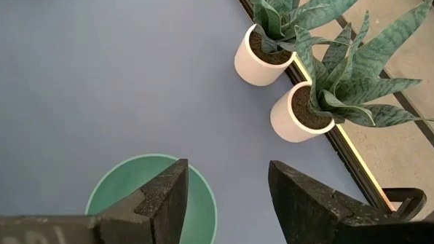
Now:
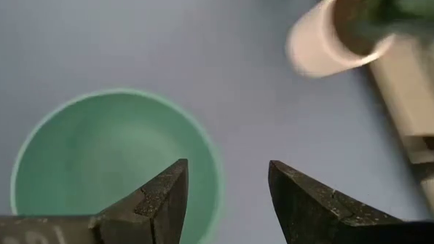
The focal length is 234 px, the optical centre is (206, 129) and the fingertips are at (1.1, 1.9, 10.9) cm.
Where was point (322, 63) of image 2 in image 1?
[294, 132]
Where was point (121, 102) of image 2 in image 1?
[152, 162]
